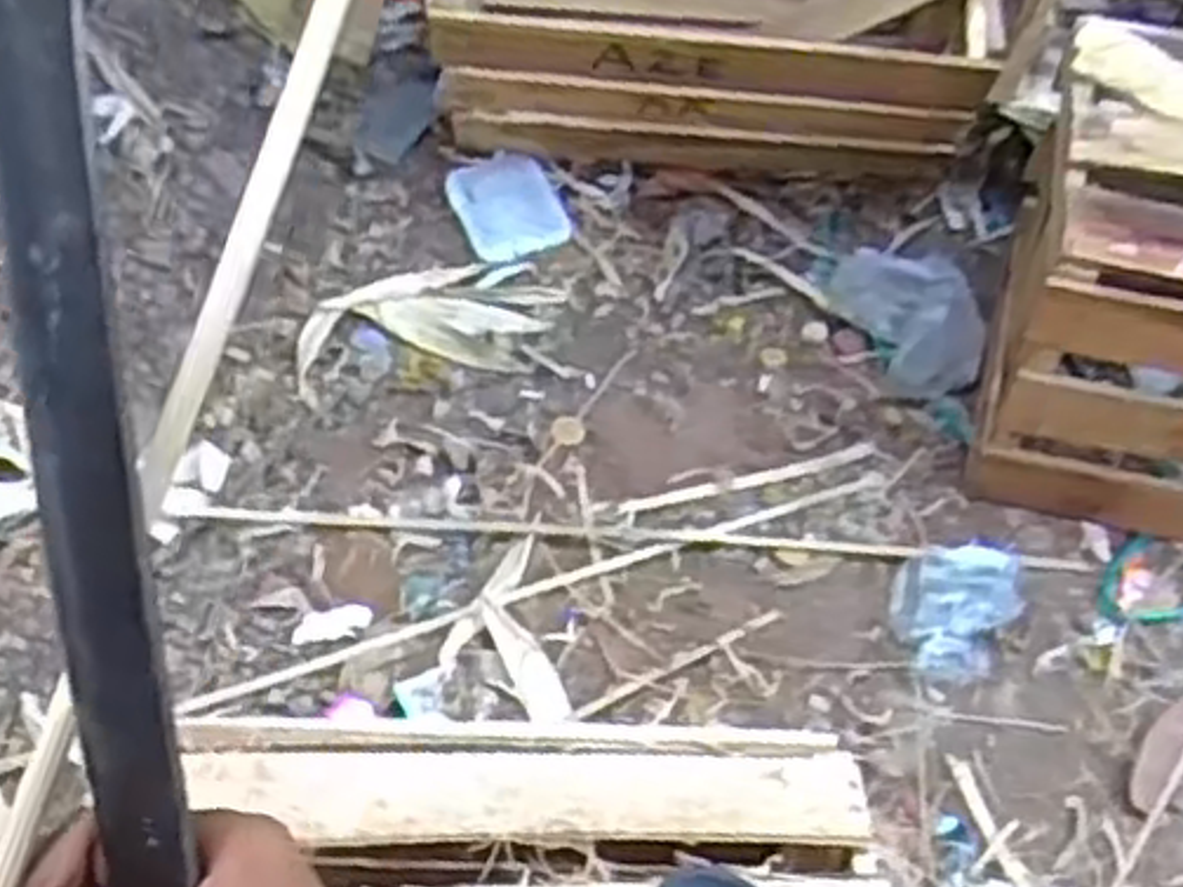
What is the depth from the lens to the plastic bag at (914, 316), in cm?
165.3
